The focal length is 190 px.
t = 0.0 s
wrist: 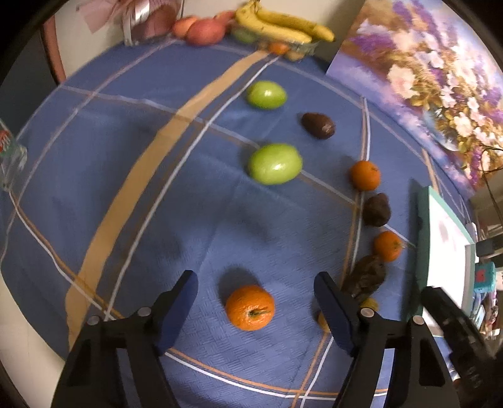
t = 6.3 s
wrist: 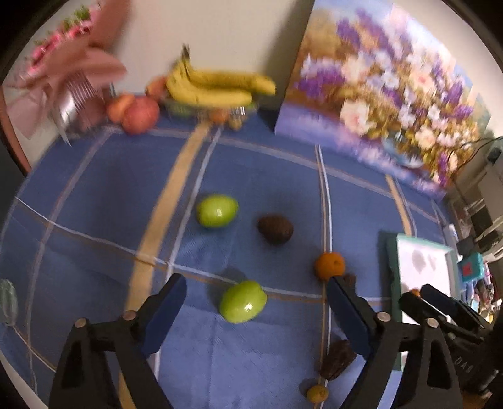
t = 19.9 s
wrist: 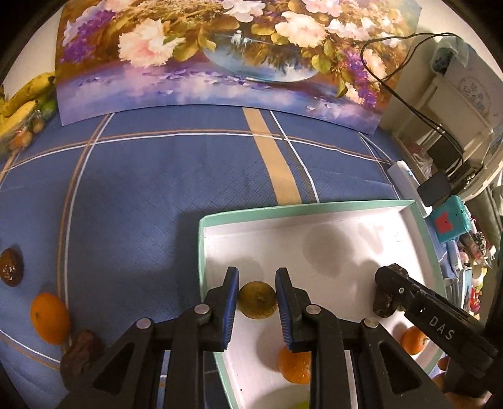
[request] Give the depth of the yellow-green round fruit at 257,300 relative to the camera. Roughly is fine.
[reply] 11 cm.
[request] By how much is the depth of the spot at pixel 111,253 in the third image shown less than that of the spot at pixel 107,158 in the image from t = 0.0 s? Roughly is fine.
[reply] 4 cm.
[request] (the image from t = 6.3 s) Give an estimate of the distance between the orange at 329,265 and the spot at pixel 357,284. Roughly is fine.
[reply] 7 cm.
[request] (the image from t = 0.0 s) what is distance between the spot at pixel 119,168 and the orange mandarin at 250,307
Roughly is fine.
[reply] 18 cm.
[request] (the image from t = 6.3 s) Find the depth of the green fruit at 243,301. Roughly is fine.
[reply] 17 cm.
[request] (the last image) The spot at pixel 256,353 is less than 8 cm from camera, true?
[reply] No.
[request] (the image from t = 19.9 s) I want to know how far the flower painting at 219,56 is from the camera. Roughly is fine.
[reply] 18 cm.
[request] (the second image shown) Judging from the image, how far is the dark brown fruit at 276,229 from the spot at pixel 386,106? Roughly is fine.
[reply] 34 cm.
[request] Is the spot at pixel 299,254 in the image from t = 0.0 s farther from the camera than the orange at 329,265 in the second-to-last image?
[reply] No.
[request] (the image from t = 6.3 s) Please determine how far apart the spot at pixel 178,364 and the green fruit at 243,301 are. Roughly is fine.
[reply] 11 cm.
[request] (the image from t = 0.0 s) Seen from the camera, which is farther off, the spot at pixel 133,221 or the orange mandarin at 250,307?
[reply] The spot at pixel 133,221.
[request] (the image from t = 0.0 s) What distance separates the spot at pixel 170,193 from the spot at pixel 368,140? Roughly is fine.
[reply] 29 cm.
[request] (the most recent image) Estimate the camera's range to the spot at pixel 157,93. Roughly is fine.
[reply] 19 cm.
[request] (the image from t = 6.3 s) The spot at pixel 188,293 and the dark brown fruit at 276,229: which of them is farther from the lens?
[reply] The dark brown fruit at 276,229.
